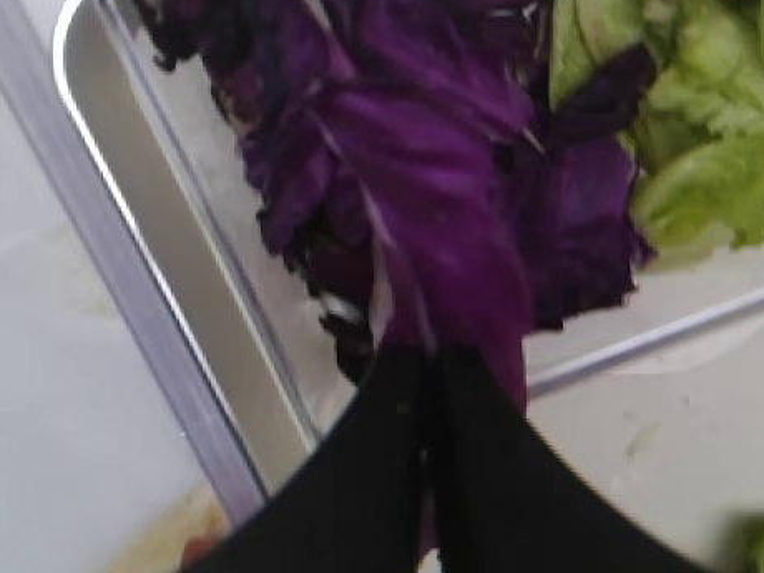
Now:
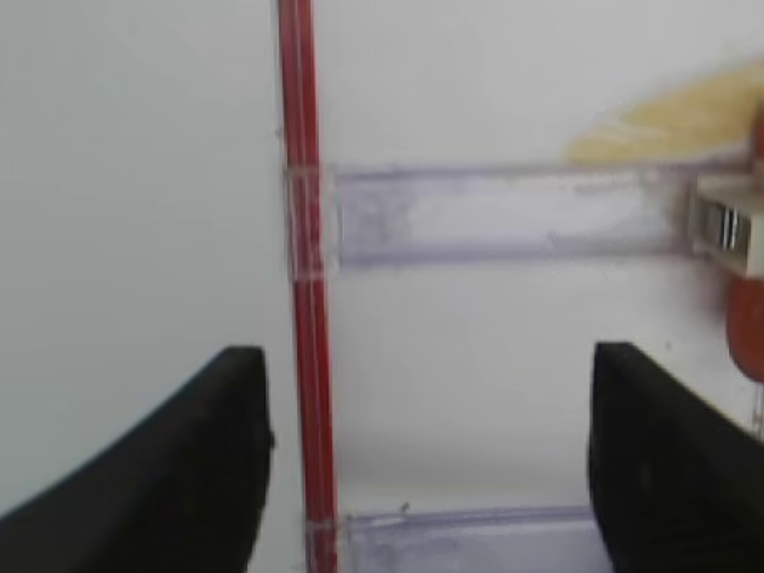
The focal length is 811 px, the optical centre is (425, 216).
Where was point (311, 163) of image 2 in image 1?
out of view
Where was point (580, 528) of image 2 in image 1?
out of view
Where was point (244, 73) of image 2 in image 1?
out of view
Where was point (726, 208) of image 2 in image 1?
out of view
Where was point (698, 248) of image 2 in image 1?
out of view
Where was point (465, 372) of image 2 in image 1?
out of view
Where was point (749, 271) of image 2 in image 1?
out of view
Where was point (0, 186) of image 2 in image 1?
out of view
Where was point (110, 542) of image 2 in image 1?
on the gripper
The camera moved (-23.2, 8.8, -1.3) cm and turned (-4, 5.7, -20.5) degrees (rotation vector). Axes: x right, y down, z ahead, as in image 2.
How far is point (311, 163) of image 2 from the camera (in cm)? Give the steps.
Match in image 1: out of view, so can't triangulate
Estimated depth: about 26.3 cm
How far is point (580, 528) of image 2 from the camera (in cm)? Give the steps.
Match in image 1: out of view, so can't triangulate
Estimated depth: about 30.8 cm
